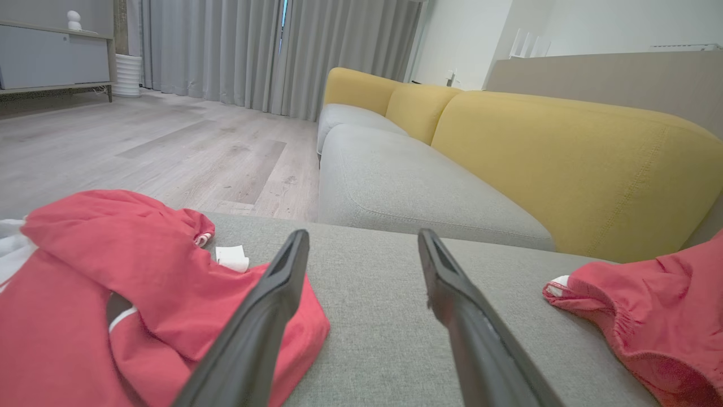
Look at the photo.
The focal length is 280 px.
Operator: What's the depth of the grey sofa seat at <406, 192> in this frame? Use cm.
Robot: 64.1 cm
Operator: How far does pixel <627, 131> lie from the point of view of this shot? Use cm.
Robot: 61.8 cm
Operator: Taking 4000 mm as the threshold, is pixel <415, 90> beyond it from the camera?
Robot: no
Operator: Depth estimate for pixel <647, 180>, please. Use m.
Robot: 0.578 m
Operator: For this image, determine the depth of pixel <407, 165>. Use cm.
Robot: 81.4 cm
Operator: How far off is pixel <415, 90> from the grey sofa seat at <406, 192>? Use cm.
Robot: 163.7 cm
